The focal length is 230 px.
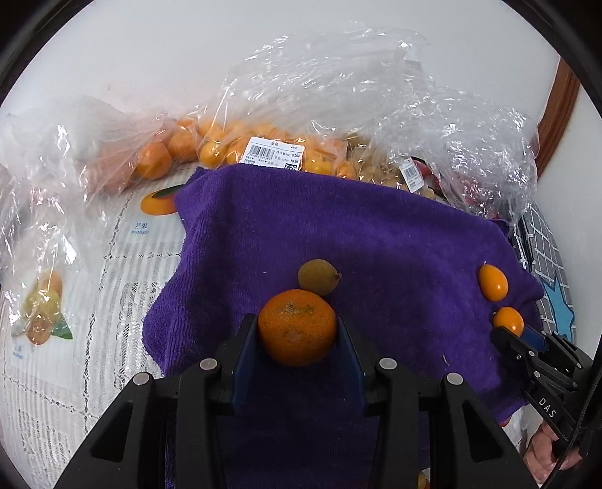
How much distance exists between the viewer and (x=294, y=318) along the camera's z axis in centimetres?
10.5

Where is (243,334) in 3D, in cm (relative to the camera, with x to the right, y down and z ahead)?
(-2.3, 3.3, 9.7)

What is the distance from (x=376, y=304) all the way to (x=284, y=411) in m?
0.094

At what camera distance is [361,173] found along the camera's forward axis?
225 mm

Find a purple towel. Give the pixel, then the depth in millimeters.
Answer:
(377, 240), 193 millimeters

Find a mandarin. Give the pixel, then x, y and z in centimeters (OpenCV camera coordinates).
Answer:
(297, 326), at (0.0, 3.0, 10.3)

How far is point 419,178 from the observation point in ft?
0.752

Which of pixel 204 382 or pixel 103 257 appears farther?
pixel 103 257

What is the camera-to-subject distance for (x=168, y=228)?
0.541ft

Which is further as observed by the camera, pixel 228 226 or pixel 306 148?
pixel 306 148

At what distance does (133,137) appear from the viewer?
6.04 inches

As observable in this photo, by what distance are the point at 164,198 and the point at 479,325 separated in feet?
1.025

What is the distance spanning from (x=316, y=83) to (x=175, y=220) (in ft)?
0.685

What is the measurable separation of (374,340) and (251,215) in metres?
0.123

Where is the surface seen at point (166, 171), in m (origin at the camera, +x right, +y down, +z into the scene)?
(-0.135, -0.093, 0.200)

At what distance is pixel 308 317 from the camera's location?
0.348 ft

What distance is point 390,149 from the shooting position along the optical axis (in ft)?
0.735

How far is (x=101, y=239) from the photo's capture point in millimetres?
143

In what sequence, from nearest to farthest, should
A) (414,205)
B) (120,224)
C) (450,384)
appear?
(450,384) → (120,224) → (414,205)

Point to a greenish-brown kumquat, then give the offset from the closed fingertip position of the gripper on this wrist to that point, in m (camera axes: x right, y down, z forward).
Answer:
(318,276), offset (0.013, -0.025, 0.006)
